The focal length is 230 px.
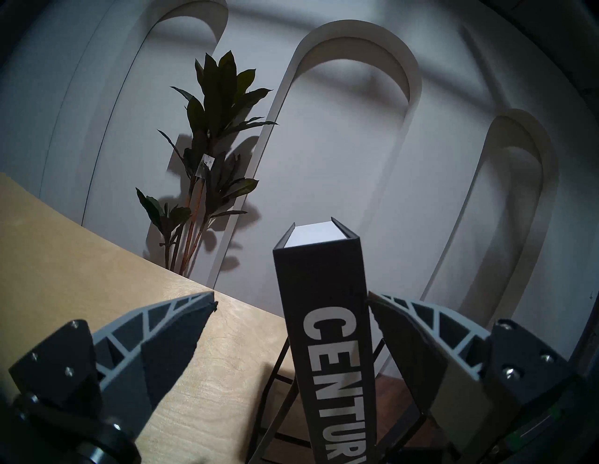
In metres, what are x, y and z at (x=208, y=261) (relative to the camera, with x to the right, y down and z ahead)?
(-0.557, 0.194, 1.424)

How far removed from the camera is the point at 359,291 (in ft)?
0.385

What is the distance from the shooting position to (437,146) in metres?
1.262

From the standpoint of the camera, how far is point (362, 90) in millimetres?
1425

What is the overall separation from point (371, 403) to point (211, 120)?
1.240 meters

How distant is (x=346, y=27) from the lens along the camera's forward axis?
127.0 cm

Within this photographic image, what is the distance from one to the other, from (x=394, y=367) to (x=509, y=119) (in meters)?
2.102

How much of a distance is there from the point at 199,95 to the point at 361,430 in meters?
1.859

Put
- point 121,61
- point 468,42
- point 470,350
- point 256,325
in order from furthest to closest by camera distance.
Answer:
point 121,61, point 468,42, point 256,325, point 470,350

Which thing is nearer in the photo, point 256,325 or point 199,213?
point 256,325

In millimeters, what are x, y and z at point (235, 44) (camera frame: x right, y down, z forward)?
(-371, -1152, 1249)

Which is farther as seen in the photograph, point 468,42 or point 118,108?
point 118,108

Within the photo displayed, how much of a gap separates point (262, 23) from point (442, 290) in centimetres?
216.5

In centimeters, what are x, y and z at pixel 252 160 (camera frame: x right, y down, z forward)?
(-26.4, -42.7, 136.5)

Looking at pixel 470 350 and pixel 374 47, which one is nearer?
pixel 470 350

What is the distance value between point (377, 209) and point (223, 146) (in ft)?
3.236

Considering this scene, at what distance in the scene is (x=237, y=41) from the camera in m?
1.246

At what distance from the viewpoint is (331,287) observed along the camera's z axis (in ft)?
0.384

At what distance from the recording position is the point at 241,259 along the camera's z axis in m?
1.611

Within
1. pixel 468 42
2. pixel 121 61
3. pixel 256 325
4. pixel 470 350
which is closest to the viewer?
pixel 470 350

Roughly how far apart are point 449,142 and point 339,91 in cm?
76.8

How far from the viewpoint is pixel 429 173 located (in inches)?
50.54

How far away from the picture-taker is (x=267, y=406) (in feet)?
0.860
